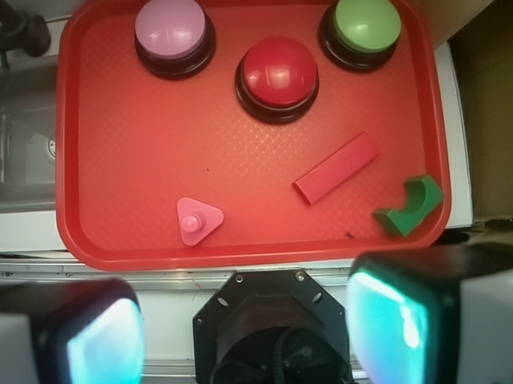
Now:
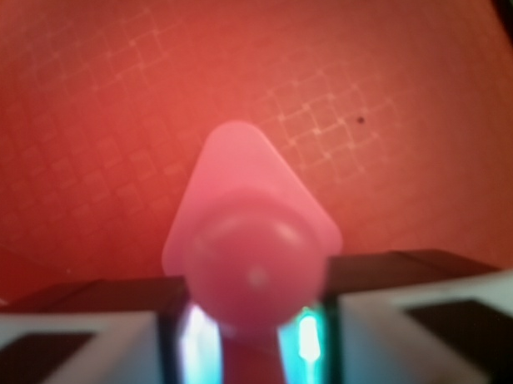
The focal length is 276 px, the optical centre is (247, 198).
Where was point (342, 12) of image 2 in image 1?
[191, 140]
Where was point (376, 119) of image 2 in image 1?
[212, 166]
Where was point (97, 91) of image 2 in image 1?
[132, 192]
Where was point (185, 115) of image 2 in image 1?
[160, 188]
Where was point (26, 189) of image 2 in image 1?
[123, 228]
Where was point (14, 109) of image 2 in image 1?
[109, 207]
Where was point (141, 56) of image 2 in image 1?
[141, 177]
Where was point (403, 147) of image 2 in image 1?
[224, 171]
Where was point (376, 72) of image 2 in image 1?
[207, 153]
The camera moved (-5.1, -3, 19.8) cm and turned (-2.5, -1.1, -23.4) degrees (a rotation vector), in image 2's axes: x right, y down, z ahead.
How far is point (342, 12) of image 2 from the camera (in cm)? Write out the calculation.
In image 1: (191, 140)
Lens distortion: too large to triangulate
Depth: about 8.3 cm
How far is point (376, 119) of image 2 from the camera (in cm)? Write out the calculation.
In image 1: (212, 166)
Lens distortion: small
Corrected for the turn = (212, 166) rotated by (2.5, 1.1, 23.4) degrees = (235, 144)
Shift in x = 235 - 376 = -141 px
Pixels from centre = 235 - 247 = -12 px
Depth = (focal length * move right - pixels from centre * move ahead) / shift = (276 * (-5.1) - (-12) * 19.8) / (-141) = (-1407.6 - (-237.6)) / (-141) = -1170 / (-141) = 8.3 cm
